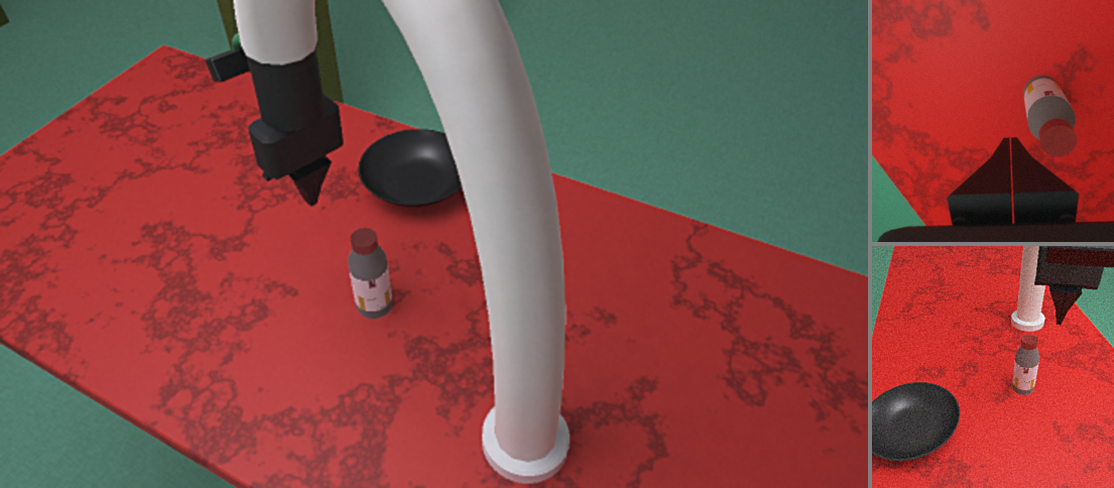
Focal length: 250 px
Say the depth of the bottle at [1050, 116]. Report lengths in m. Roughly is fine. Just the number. 0.22
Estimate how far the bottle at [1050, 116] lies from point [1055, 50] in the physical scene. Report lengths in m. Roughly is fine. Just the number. 0.11
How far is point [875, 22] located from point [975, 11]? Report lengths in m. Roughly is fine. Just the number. 0.11
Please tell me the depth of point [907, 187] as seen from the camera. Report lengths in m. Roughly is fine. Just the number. 0.39
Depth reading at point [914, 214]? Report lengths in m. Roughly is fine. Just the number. 1.72
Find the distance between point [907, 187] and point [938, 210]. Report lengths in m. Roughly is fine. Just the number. 0.06
